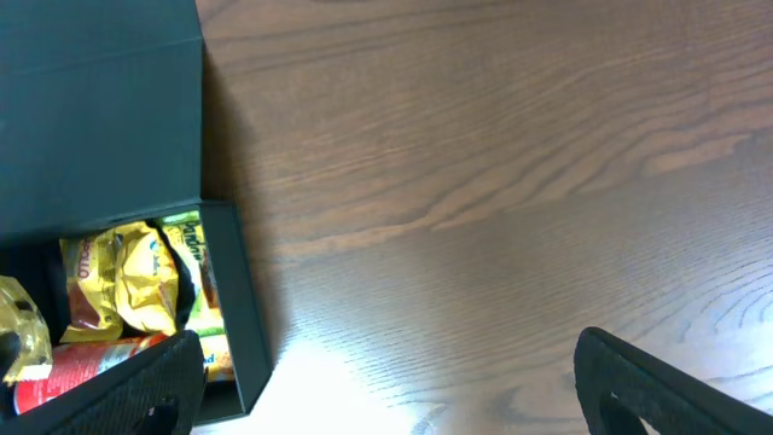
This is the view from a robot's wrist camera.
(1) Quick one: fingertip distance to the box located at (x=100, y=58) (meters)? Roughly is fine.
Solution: 0.44
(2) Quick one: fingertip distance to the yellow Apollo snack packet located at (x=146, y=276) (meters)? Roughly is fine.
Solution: 0.34
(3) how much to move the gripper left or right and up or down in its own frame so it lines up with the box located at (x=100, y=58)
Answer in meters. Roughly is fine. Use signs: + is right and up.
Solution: -0.28, 0.05
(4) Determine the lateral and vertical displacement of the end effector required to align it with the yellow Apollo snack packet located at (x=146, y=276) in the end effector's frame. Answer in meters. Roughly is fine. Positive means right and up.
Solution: -0.22, -0.13
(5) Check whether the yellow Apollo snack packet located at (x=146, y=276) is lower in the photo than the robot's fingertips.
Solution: no
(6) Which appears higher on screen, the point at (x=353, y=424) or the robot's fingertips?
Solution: the robot's fingertips
